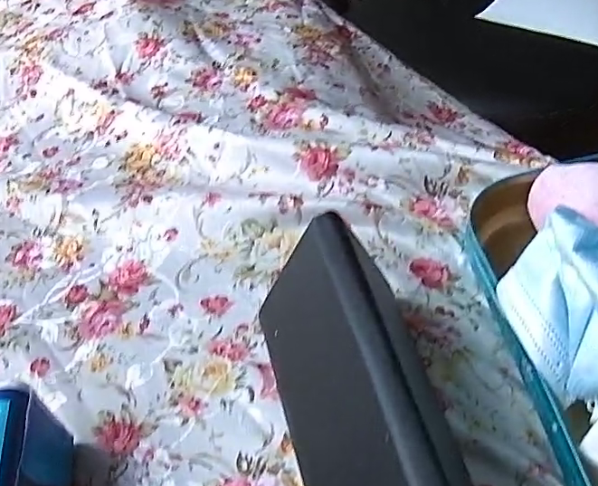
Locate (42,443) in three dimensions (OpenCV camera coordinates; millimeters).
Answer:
(-111, 82, 265)

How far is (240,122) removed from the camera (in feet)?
1.497

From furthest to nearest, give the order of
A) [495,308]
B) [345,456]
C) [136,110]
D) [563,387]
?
[136,110], [495,308], [563,387], [345,456]

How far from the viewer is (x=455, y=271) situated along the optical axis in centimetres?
34.8

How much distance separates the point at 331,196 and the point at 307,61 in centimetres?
16.6

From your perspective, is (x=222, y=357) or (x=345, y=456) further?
(x=222, y=357)

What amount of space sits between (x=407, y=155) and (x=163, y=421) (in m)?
0.199

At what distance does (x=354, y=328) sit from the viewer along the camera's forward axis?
0.797ft

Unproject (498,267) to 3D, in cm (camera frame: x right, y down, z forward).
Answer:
(10.3, 1.1, 34.2)

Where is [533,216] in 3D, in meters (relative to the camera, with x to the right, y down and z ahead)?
(0.121, -0.016, 0.338)

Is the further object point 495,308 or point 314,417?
point 495,308

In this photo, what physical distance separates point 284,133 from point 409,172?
96 mm

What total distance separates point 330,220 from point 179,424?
4.51 inches

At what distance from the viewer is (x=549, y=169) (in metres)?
0.341

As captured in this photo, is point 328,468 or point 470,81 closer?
point 328,468

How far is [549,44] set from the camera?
639 mm

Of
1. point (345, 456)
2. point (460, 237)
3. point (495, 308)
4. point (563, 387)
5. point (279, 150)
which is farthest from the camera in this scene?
point (279, 150)

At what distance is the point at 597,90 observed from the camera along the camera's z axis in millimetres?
587

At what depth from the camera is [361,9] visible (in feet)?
2.467

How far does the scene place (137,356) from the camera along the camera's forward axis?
0.331 metres

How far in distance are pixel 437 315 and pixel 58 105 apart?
36.8cm

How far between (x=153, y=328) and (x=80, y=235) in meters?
0.102

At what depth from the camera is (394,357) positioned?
9.04 inches
